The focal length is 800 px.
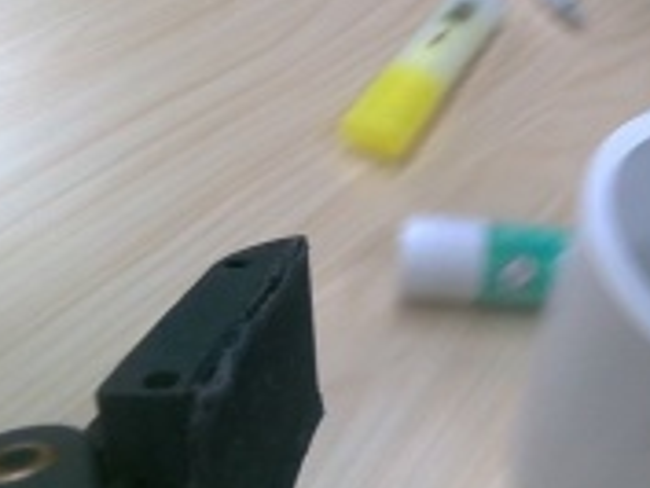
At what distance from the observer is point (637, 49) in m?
0.364

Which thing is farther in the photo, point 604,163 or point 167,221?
point 167,221

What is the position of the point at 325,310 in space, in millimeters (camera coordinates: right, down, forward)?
(1, 21, 256)

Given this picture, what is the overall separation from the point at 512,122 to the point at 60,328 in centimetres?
18.3

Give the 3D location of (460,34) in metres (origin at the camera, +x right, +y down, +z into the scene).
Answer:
(0.058, -0.090, 0.337)

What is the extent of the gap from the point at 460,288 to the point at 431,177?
0.064 metres

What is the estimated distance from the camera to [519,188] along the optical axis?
29.5cm

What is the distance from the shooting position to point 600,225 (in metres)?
0.153

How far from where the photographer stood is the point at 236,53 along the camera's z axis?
1.128ft

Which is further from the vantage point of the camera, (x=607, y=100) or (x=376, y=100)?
(x=607, y=100)

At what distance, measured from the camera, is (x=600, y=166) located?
0.165 metres

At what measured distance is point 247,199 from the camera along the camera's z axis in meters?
0.288

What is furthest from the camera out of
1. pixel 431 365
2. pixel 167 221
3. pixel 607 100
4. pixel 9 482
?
pixel 607 100

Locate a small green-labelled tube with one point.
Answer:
(482, 258)

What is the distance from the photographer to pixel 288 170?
298 millimetres

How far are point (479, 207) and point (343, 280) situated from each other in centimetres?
6.1

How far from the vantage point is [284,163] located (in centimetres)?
30.1

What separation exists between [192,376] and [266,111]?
0.839 feet
